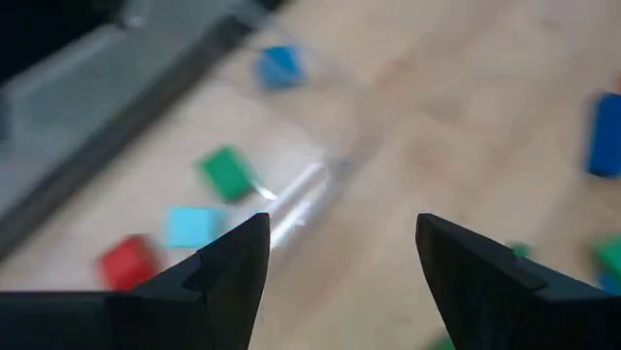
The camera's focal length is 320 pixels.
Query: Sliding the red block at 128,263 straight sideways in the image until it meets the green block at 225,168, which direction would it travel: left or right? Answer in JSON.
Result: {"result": "right"}
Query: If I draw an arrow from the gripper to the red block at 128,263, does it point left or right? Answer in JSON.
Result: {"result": "left"}
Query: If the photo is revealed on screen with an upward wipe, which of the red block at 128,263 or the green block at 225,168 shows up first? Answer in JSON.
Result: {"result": "the red block"}
